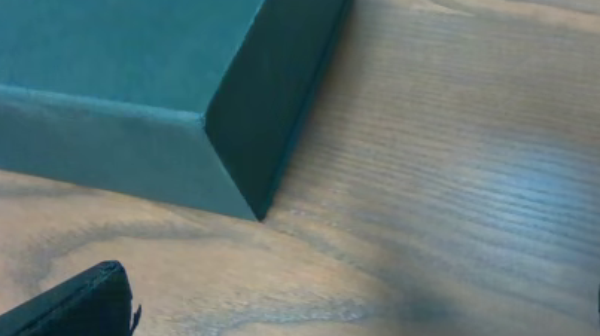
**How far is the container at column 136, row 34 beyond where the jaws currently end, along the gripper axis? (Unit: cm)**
About 12.7 cm

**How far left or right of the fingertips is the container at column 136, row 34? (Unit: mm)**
Left 94 mm

